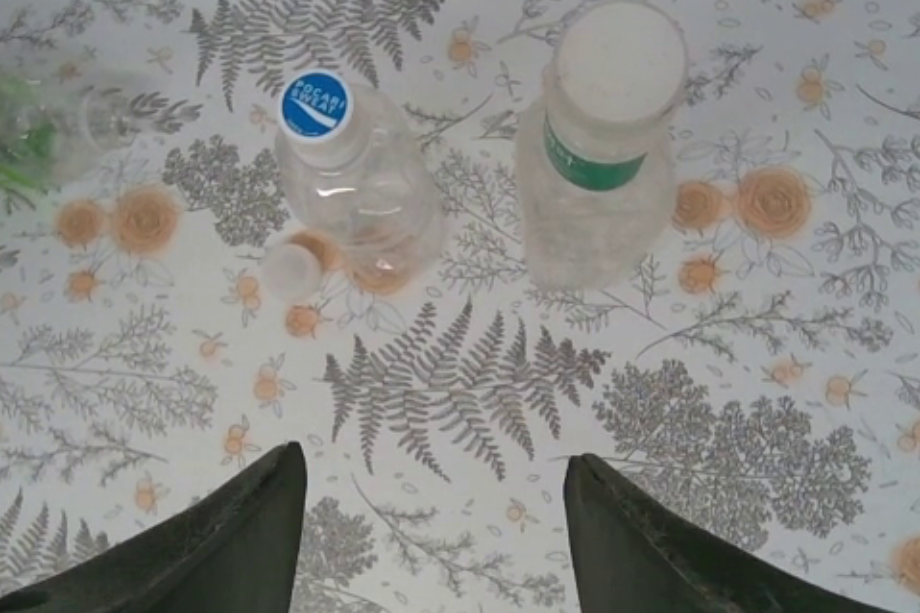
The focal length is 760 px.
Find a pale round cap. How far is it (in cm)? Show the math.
Position in the image: (290, 268)
Opposite edges: (291, 245), (291, 302)
Apparent size = 302 - 245 = 57 px
True size ≈ 3.2 cm
Distance from the camera = focal length · true size / apparent size = 760 · 3.2 / 57 = 42.7 cm
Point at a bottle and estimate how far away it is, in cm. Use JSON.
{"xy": [594, 156], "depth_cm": 24.3}
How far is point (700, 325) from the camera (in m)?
0.406
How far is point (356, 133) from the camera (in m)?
0.277
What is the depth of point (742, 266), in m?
0.406
